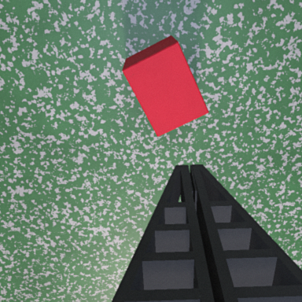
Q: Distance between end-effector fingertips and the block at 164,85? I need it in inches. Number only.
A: 4.3
